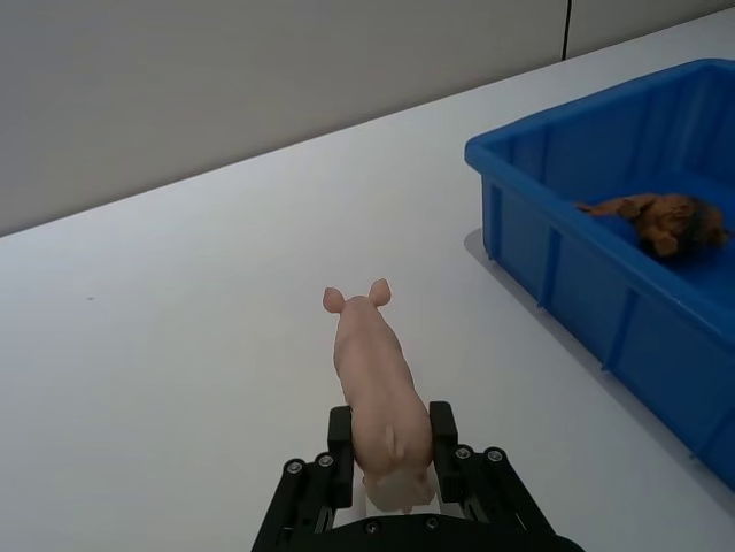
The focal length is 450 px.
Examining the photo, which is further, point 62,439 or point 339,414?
point 62,439

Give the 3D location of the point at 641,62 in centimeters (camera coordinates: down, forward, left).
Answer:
(-21.1, 45.9, -27.8)

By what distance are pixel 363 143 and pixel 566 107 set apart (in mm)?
204

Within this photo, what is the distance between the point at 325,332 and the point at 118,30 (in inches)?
11.67

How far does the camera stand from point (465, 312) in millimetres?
246

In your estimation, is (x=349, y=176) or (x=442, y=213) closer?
(x=442, y=213)

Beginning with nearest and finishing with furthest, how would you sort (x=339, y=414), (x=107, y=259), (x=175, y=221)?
1. (x=339, y=414)
2. (x=107, y=259)
3. (x=175, y=221)

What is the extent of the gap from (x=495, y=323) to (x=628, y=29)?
1.544ft

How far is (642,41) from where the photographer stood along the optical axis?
1.646 feet

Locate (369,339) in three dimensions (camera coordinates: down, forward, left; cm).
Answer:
(2.7, 17.7, 0.0)

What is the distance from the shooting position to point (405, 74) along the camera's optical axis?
453 millimetres

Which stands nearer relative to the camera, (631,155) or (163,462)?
(163,462)

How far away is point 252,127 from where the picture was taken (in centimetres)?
42.8

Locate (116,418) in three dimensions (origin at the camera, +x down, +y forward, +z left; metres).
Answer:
(0.075, 0.225, 0.127)

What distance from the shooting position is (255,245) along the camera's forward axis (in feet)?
1.049

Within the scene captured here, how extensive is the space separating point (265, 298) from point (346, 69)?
260 millimetres

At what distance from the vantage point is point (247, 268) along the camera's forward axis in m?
0.302

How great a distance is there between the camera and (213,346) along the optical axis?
253mm

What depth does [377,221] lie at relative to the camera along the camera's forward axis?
321 mm

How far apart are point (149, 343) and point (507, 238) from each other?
21.2 cm

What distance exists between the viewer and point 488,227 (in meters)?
0.257

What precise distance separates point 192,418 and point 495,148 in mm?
207

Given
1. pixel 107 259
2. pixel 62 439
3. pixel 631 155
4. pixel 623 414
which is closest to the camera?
pixel 623 414
